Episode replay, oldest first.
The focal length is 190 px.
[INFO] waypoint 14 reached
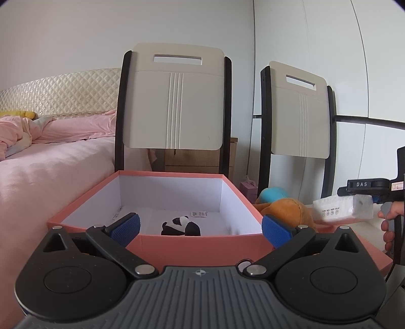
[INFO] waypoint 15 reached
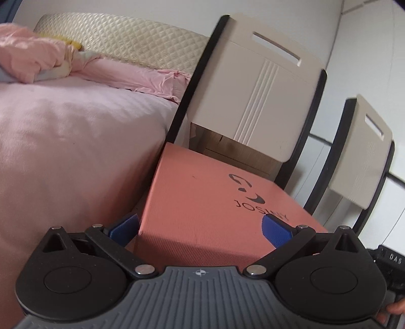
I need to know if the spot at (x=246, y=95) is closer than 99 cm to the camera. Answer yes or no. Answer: yes
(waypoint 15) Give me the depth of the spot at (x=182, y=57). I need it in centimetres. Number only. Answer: 102.5
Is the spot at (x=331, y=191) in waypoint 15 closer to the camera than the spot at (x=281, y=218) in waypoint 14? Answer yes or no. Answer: no
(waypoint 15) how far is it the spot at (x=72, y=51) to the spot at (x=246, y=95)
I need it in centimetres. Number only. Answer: 75.9
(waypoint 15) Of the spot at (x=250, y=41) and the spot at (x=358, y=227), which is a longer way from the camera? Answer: spot at (x=358, y=227)
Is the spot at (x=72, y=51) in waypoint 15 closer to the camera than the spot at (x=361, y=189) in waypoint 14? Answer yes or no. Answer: no
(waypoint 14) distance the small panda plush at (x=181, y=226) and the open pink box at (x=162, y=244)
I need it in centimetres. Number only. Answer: 15.1
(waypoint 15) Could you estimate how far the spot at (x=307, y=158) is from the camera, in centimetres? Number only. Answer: 110.3
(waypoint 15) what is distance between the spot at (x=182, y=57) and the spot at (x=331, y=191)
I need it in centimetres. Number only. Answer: 114.6
